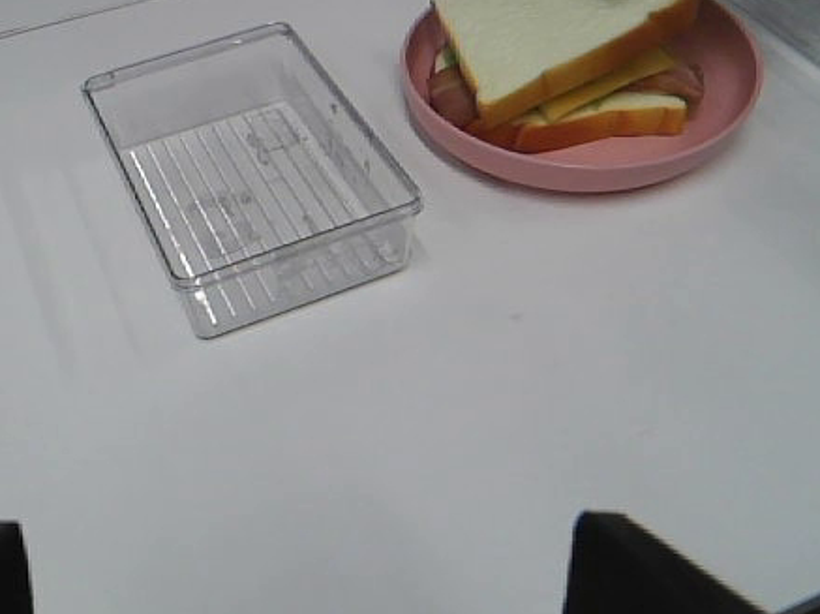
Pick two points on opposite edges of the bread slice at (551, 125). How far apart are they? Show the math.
Actual span ≈ 11.8 cm
Edges: (479, 135), (685, 107)
Span in the image = √((685 − 479)² + (135 − 107)²) = 208 px
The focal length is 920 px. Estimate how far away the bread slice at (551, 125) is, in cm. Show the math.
Distance = focal length × actual span / span in the image = 920 × 11.8 / 208 = 52.2 cm
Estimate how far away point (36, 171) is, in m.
0.573
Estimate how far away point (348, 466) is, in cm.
42.0
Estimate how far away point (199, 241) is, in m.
0.523
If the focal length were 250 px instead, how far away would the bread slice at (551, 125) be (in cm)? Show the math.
Distance = focal length × actual span / span in the image = 250 × 11.8 / 208 = 14.2 cm
